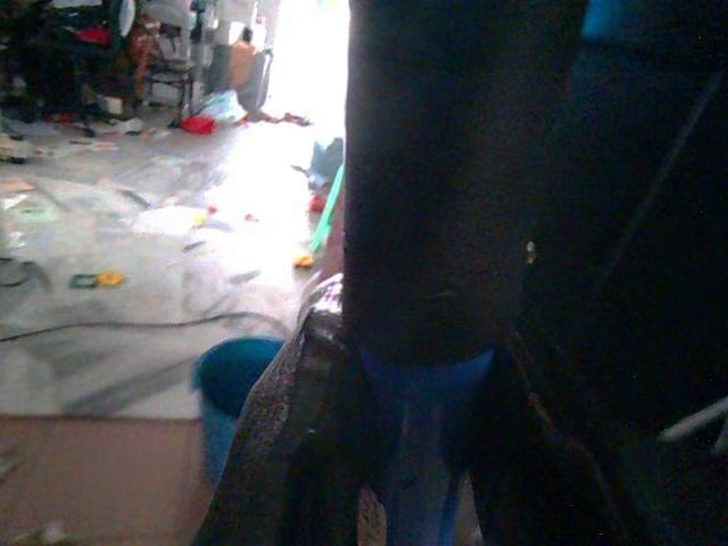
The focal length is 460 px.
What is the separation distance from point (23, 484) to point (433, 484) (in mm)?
1059

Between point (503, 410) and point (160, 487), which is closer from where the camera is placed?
point (503, 410)

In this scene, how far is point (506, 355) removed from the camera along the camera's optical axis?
0.066 meters

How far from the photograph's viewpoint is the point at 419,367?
0.064m

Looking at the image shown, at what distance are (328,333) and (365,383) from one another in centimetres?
1.1

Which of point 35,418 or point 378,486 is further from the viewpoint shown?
point 35,418

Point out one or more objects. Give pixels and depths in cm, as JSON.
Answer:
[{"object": "blue handle", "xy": [420, 456], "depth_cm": 7.2}]

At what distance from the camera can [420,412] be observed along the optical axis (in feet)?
0.221

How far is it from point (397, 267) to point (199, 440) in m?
1.076

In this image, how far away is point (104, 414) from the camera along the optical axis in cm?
100.3

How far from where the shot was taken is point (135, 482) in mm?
892

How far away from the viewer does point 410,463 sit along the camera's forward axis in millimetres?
72

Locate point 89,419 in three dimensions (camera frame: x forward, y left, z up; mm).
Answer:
(984, 583, -317)

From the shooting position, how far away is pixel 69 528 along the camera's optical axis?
2.654 feet

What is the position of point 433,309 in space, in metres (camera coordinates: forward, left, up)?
(0.061, -0.009, -0.005)

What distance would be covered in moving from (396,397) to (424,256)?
0.022 meters

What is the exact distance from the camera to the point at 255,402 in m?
0.072
